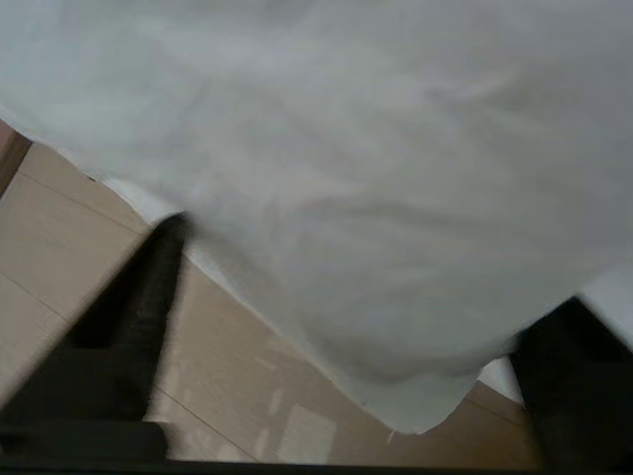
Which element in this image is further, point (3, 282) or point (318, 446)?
point (3, 282)

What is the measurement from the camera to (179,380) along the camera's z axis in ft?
2.084

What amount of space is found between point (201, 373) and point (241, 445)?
0.117 meters

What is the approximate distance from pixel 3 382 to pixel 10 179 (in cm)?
41.3

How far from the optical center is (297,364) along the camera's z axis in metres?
0.582

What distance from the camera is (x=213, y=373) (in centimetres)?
61.8

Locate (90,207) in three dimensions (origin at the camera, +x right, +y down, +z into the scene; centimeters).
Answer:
(-42.1, -5.6, 77.4)

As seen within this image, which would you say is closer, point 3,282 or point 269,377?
point 269,377

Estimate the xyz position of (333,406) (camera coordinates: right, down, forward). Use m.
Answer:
(0.021, 0.218, 0.554)

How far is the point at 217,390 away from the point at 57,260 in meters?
0.420

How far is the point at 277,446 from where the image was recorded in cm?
56.6

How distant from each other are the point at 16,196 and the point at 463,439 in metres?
0.913

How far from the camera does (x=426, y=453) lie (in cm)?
50.2

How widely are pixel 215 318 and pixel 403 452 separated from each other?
31.4cm

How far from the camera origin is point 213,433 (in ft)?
1.968

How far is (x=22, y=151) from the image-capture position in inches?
34.37

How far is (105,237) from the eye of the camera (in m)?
0.746

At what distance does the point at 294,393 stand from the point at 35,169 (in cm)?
69.9

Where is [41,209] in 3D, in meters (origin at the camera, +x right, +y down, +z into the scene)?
(-0.541, -0.055, 0.813)

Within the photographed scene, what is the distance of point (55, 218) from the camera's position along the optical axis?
798mm
